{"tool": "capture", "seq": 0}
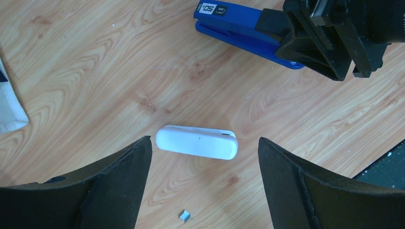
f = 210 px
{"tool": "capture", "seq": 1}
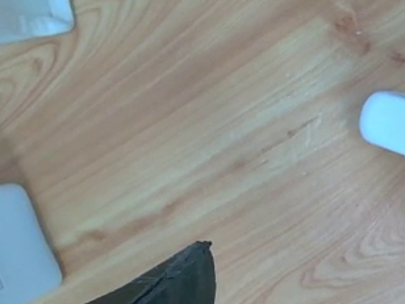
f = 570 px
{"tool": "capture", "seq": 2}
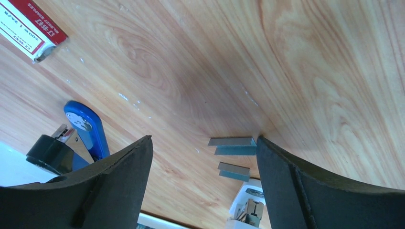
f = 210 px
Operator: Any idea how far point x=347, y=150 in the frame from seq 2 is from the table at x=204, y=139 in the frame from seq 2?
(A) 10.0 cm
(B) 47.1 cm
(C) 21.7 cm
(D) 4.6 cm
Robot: A
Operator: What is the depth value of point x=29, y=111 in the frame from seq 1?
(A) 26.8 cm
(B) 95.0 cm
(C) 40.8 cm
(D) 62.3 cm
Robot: C
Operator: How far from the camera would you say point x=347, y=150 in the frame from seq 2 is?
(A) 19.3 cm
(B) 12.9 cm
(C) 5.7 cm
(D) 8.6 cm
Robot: B
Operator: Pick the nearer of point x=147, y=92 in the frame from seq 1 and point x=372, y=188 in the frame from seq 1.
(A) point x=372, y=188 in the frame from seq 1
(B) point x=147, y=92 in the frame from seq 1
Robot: A
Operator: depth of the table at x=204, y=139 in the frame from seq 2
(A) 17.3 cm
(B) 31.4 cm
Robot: A
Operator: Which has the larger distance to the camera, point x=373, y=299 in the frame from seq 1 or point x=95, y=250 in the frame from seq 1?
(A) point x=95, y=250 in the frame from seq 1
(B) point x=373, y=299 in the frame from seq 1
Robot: A
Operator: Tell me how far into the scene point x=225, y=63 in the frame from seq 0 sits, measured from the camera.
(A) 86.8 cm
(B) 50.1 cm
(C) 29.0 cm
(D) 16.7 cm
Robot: C
